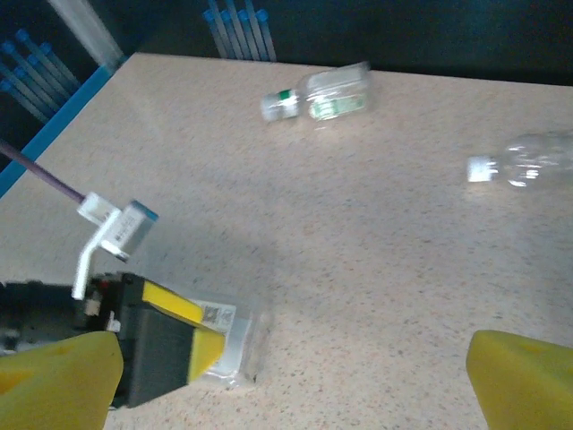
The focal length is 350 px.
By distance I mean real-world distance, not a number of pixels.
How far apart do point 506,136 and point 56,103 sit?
848 millimetres

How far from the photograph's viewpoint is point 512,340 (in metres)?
0.080

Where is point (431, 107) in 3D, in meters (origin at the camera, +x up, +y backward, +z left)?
(0.160, -0.502, -0.208)

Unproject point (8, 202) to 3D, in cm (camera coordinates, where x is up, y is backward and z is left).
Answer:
(2.9, -61.5, 49.6)

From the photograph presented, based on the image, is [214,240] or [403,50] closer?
[214,240]

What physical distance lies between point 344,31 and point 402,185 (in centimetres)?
27.7

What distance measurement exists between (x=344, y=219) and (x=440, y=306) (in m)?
0.149

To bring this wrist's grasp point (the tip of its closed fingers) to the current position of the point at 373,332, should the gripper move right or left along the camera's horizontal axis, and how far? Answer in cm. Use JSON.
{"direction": "right", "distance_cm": 8.7}

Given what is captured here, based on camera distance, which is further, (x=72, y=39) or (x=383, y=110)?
(x=72, y=39)

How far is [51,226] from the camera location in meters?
0.556

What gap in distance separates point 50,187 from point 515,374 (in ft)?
2.339

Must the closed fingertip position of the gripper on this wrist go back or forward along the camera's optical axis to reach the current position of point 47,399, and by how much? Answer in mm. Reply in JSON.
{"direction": "back", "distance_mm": 27}

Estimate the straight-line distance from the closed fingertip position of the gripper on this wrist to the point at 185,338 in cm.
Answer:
15.1

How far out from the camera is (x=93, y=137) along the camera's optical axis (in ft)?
2.150

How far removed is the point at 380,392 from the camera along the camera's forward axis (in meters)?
0.332

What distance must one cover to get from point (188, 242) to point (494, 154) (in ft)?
1.358

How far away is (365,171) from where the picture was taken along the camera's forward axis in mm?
470

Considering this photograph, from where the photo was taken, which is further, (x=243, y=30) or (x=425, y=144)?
(x=243, y=30)

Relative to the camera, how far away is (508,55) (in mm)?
479

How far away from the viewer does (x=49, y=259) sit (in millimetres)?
520

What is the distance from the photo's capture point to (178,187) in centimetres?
53.5

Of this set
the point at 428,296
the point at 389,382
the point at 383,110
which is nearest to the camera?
the point at 389,382

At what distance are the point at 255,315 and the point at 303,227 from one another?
0.129 meters

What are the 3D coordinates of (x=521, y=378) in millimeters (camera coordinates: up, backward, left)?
(-34, -74, -50)

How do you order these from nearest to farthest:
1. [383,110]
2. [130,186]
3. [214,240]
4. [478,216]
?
[478,216] → [214,240] → [383,110] → [130,186]

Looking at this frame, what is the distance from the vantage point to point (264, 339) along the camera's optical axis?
38.4 centimetres

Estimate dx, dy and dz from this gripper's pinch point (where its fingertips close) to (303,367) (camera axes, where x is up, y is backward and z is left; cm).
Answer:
(-11.9, -26.6, -1.5)
